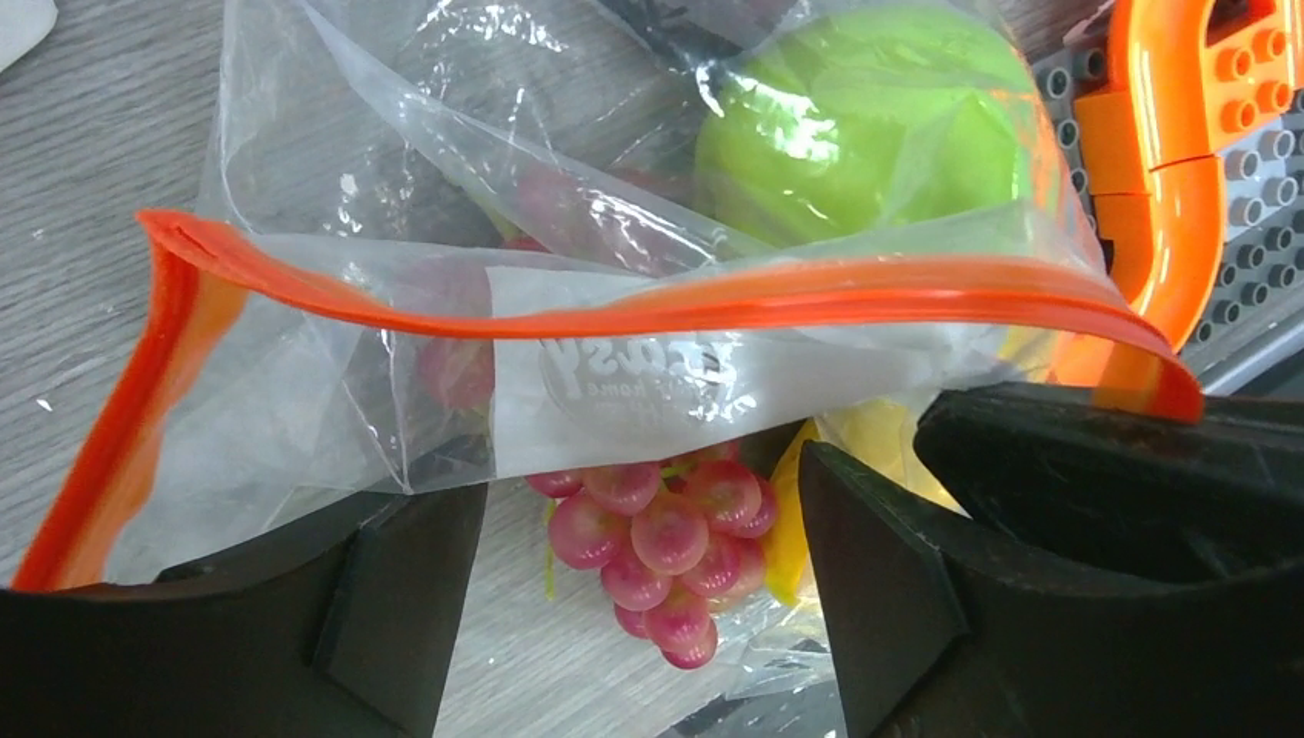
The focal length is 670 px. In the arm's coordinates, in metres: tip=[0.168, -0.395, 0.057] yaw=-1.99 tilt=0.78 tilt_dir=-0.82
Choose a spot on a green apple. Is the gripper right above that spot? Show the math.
Green apple: pixel (880, 106)
Spot straight below the gripper: (635, 450)
Error right in the picture ≈ 0.038 m
Error up in the picture ≈ 0.070 m
Picture right, in the arm's axes = (cos(yaw), sin(yaw)) = (cos(-1.99), sin(-1.99)) = (-0.407, -0.913)
Picture up, in the arm's axes = (-sin(yaw), cos(yaw)) = (0.913, -0.407)
Move = error right × picture right + error up × picture up = 0.038 × (-0.407, -0.913) + 0.070 × (0.913, -0.407) = (0.048, -0.063) m
New position = tip + move = (0.168, -0.395) + (0.048, -0.063) = (0.216, -0.458) m
Length of the move = √(0.048² + (-0.063)²) = 0.079 m
Lined up (within 0.02 m)? 0.079 ≥ 0.02, so no
